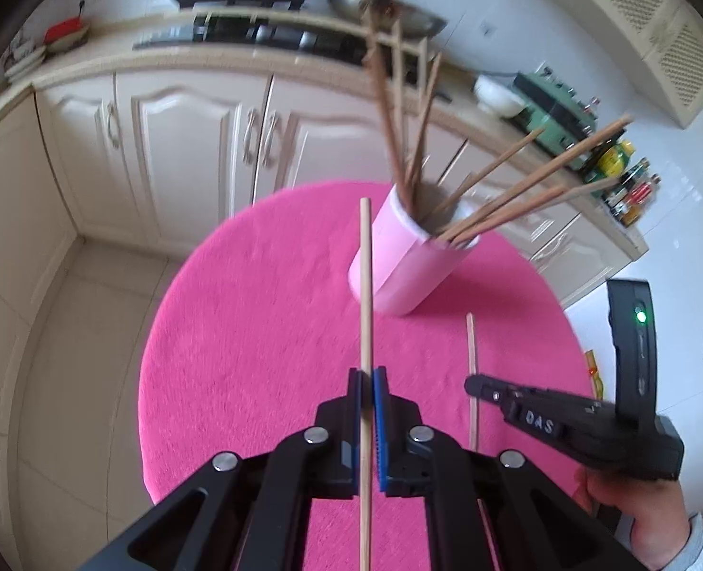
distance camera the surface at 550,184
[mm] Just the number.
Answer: 547
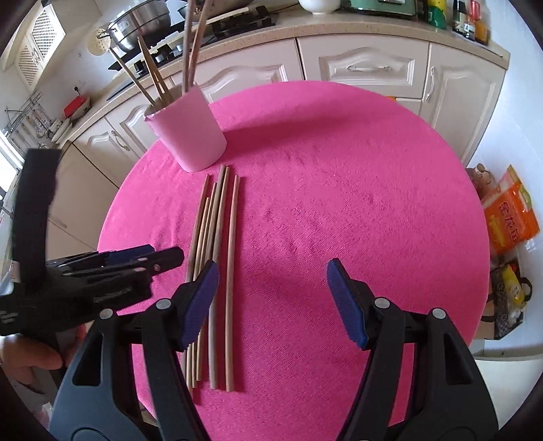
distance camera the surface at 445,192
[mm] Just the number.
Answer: 175
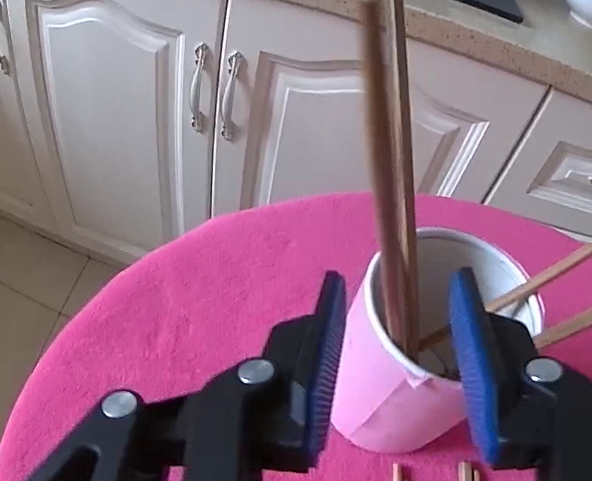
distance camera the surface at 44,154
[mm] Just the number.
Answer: 801
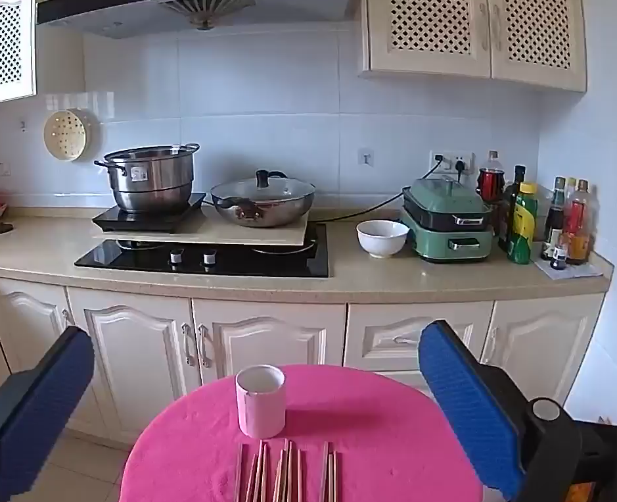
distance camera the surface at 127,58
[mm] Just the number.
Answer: 1326
